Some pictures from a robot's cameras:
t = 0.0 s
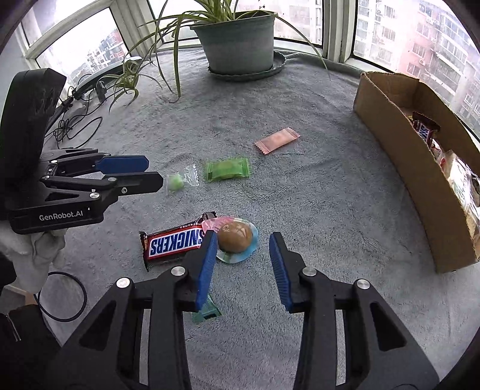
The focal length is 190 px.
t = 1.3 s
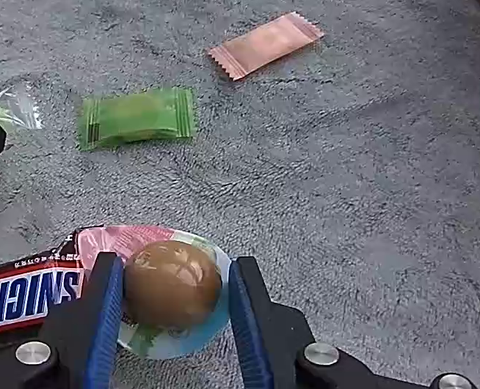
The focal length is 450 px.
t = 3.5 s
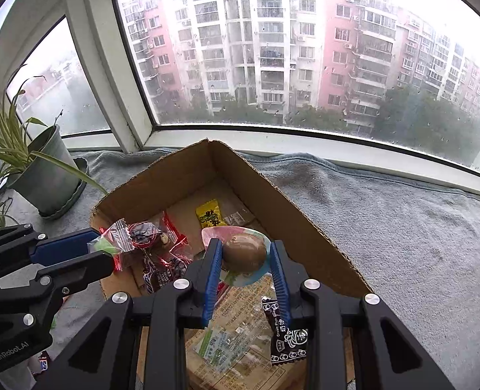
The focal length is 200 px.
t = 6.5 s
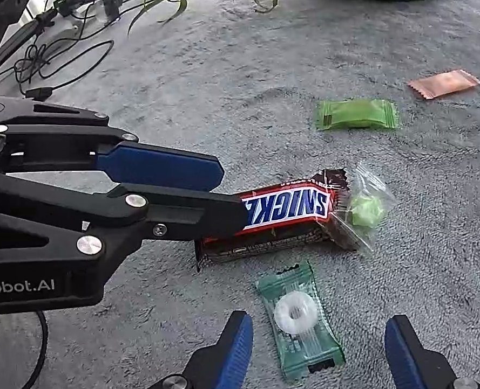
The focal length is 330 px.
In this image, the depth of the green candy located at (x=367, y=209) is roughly 13.8 cm.
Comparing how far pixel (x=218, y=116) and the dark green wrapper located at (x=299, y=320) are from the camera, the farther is pixel (x=218, y=116).
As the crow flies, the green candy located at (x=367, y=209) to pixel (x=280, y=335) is 6.6 cm.
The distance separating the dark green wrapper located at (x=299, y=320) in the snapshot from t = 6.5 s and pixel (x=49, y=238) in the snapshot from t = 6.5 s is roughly 9.7 cm.
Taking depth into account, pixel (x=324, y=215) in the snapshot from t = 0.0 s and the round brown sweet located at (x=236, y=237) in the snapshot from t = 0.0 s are 8.1 cm apart.
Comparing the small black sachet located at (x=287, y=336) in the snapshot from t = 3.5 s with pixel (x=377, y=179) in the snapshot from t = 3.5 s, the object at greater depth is pixel (x=377, y=179) in the snapshot from t = 3.5 s.
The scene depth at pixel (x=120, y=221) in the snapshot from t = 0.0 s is 18.2 cm.
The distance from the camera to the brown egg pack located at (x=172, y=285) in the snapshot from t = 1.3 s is 11.4 cm.
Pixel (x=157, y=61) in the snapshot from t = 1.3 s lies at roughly 19.1 cm from the camera.
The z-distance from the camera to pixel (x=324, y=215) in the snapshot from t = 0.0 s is 15.3 cm.
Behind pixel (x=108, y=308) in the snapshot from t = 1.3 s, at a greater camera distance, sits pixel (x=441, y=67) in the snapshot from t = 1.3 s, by 9.5 cm.
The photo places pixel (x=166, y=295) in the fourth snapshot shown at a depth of 15.8 cm.
